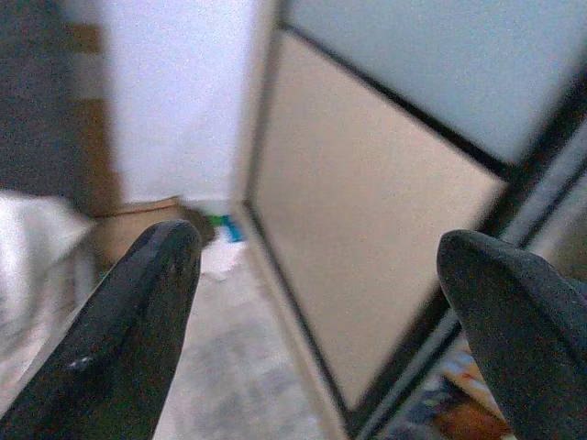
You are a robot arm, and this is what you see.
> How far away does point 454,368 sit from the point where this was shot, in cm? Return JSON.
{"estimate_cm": 67.3}
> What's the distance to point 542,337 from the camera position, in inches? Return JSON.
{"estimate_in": 2.5}
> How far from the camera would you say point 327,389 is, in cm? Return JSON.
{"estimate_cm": 85.8}
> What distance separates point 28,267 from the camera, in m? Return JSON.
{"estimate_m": 0.503}
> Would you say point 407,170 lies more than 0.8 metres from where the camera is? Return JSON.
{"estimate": false}
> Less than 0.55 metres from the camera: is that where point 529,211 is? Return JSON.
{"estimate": true}
